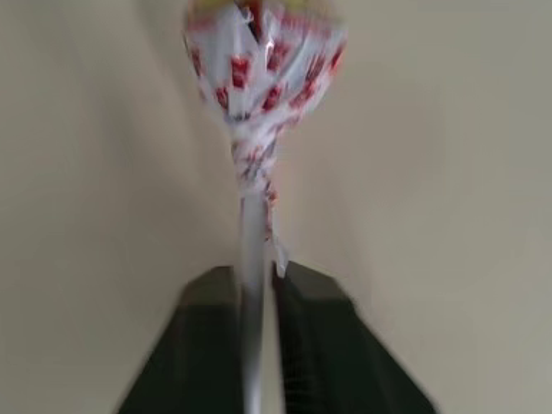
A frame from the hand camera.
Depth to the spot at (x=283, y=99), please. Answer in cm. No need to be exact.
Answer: Approx. 9 cm.
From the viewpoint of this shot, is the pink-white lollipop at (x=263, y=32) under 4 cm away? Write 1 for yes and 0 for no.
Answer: 0
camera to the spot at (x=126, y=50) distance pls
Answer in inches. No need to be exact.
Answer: Approx. 4 in.
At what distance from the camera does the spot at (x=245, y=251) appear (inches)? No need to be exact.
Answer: Approx. 4 in.
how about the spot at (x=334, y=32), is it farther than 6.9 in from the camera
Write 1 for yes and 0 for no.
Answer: 0
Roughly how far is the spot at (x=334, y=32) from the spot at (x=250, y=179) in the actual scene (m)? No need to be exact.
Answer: Approx. 0.03 m.
